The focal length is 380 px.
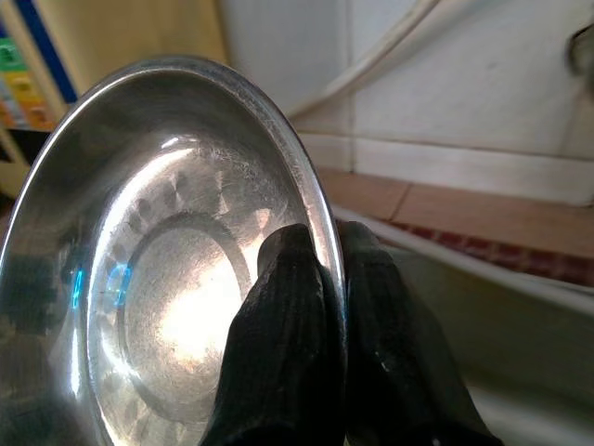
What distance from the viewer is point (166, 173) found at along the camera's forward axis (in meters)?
0.152

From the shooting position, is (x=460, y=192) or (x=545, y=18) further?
(x=460, y=192)

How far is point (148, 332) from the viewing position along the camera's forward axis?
149 millimetres

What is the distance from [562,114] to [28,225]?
330 millimetres

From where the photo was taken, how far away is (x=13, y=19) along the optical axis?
0.207 m

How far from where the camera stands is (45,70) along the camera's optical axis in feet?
0.715

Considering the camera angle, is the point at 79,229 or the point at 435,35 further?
the point at 435,35

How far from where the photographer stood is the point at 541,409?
0.276 meters

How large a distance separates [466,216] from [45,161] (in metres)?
0.272

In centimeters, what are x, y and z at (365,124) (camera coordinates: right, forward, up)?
(6.3, 32.5, 8.3)

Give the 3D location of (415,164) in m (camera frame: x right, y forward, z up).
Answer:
(0.108, 0.323, 0.046)

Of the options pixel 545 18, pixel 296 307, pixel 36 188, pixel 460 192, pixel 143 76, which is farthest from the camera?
pixel 460 192

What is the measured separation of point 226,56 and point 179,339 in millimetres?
286

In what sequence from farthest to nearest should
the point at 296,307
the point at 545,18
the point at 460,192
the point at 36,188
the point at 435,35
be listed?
the point at 460,192 → the point at 435,35 → the point at 545,18 → the point at 36,188 → the point at 296,307

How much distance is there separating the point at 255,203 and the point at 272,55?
252 millimetres

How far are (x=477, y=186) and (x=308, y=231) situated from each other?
27.1 cm

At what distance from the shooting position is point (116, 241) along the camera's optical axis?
0.552 feet

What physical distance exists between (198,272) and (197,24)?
230mm

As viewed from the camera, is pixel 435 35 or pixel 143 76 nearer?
pixel 143 76

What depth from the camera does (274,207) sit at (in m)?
0.116

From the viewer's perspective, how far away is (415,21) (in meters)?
0.259

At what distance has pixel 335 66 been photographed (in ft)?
1.017

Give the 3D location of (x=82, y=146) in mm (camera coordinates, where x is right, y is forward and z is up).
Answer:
(-87, 151, 29)
